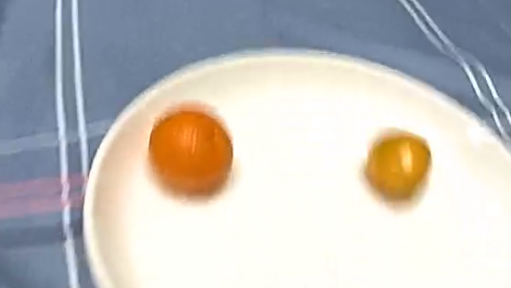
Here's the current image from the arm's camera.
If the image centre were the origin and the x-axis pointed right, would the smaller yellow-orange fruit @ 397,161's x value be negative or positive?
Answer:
Positive
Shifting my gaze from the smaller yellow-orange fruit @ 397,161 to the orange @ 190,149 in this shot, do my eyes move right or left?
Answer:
Left
